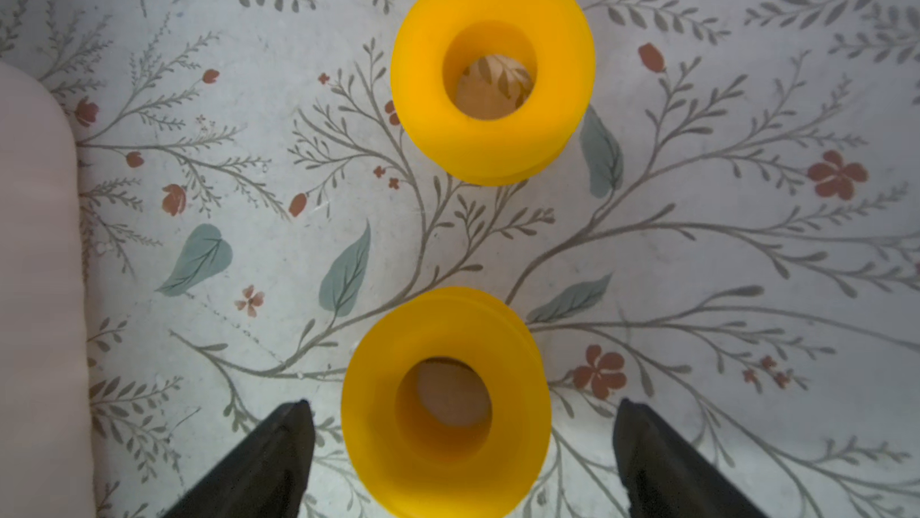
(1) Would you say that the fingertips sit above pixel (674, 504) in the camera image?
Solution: Yep.
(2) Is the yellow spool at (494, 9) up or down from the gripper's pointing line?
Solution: Up.
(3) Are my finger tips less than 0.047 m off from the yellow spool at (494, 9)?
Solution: Nope.
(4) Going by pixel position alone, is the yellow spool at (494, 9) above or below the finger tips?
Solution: Above.
